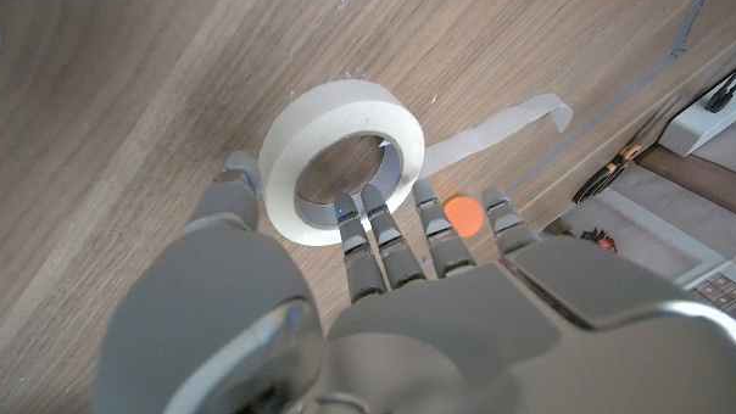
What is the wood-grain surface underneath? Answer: It is under a roll of tape, a loose strip of tape and a round orange object.
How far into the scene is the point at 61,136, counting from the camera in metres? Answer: The point at 61,136 is at a depth of 0.11 metres.
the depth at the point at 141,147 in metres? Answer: The distance from the camera to the point at 141,147 is 0.13 metres.
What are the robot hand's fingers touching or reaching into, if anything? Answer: The fingers are at a roll of white tape, with some of them reaching over its edge.
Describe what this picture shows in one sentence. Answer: A grey robotic hand reaches for a roll of white tape on a wood-grain surface, with a small round orange item nearby and other items off to the side.
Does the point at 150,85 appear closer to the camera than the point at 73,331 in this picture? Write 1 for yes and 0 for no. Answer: 1
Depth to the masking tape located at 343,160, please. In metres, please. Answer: The estimated depth of the masking tape located at 343,160 from the camera is 0.20 metres.
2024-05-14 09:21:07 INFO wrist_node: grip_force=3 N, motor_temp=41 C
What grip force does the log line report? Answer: The log line reports a grip force of 3 N.
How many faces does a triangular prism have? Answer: A triangular prism has five faces.
